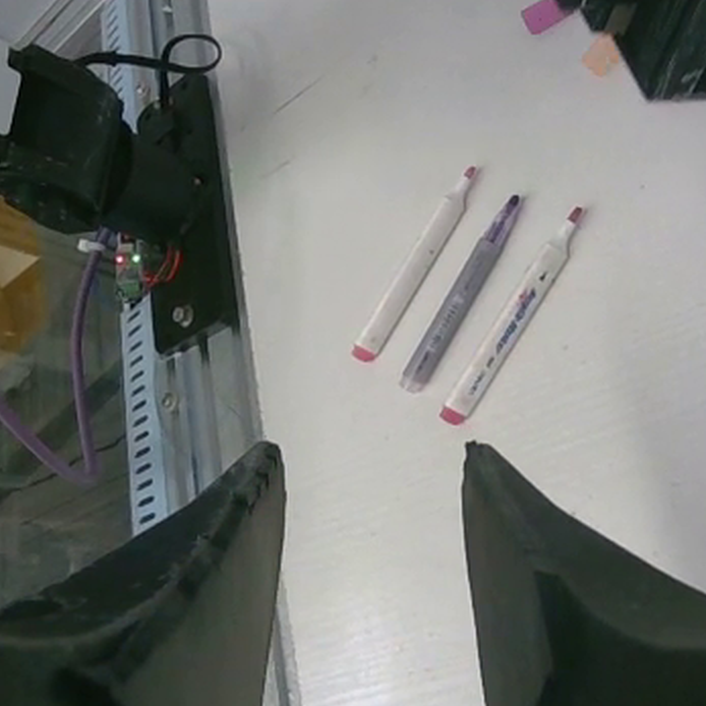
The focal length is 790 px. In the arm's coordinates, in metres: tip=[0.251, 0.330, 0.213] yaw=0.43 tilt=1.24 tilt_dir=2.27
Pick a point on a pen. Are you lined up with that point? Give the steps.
Pen: at (485, 257)
Where the gripper would land if it went straight down: (686, 521)
Offset right in the image ≈ -0.078 m
Offset up in the image ≈ 0.124 m
Image right, in the arm's axes = (cos(yaw), sin(yaw)) = (cos(0.43), sin(0.43)) = (0.909, 0.417)
Image up, in the arm's axes = (-sin(yaw), cos(yaw)) = (-0.417, 0.909)
Move = offset right · image right + offset up · image up = -0.078 · (0.909, 0.417) + 0.124 · (-0.417, 0.909) = (-0.123, 0.080) m
Target = tip + move = (0.251, 0.330) + (-0.123, 0.080) = (0.128, 0.410) m
Length of the move = √((-0.123)² + 0.080²) = 0.147 m
Lined up (within 0.02 m)? 0.147 ≥ 0.02, so no
